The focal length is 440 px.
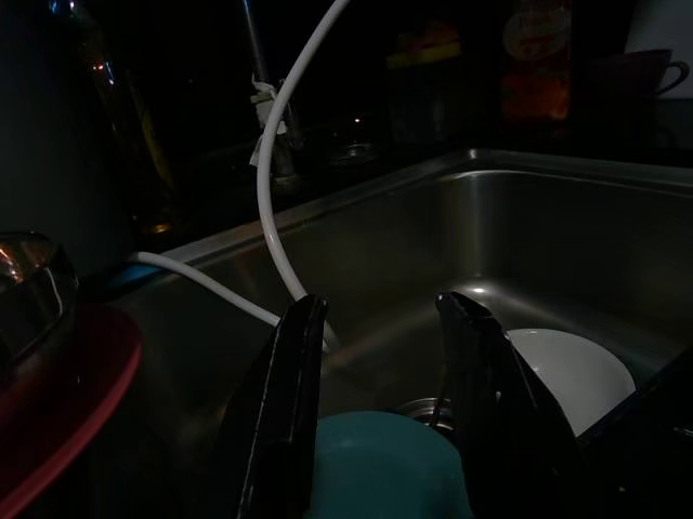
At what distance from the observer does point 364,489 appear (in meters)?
0.392

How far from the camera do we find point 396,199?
1.756 ft

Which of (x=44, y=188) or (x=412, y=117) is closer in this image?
(x=44, y=188)

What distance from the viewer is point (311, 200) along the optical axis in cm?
50.0

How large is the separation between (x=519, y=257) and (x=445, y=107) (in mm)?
221

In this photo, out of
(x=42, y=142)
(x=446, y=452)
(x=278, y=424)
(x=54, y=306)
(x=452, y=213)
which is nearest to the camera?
(x=278, y=424)

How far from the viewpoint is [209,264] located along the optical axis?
0.438 metres

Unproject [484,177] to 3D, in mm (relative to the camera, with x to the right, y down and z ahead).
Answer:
(173, -102, 564)

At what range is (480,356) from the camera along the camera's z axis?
8.1 centimetres

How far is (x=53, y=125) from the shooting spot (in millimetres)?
330

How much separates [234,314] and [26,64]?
0.265 meters

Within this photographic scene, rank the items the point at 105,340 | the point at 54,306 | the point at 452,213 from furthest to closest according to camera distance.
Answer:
the point at 452,213 → the point at 105,340 → the point at 54,306

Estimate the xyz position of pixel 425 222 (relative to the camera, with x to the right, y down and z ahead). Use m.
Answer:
(0.095, -0.045, 0.561)

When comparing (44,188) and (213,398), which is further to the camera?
(213,398)

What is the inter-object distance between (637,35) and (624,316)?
1.372 ft

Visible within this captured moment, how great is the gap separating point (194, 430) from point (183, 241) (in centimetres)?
19.0

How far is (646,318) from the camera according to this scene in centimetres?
45.6

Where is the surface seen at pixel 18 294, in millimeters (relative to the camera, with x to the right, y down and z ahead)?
(-122, 14, 161)

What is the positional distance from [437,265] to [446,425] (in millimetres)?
214

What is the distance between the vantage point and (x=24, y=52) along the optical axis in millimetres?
309

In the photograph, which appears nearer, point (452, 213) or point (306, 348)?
point (306, 348)

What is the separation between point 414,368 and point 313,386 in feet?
1.501

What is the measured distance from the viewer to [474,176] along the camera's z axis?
22.31 inches
